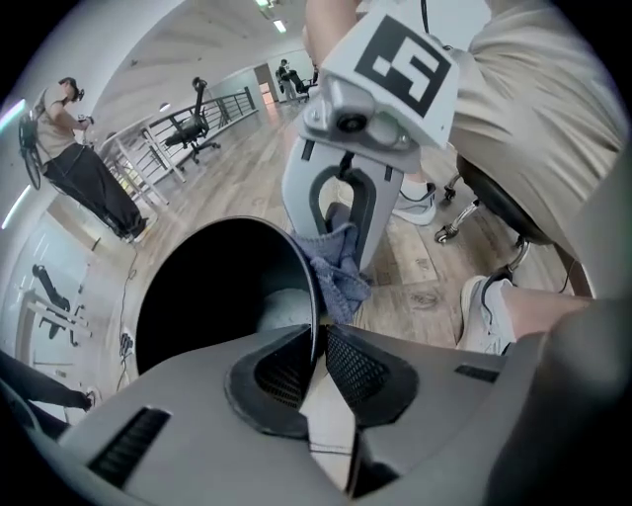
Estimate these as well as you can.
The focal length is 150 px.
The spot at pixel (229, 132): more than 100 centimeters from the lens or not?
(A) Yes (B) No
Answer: A
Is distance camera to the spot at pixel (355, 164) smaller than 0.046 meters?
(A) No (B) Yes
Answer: A
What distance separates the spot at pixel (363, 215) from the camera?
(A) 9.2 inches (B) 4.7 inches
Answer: B
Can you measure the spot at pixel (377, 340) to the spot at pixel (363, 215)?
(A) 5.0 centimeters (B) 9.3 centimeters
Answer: B
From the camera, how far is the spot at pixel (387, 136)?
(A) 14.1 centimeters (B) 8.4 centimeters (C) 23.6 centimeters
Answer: B
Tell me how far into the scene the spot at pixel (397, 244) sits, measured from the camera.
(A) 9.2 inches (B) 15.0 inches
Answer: B
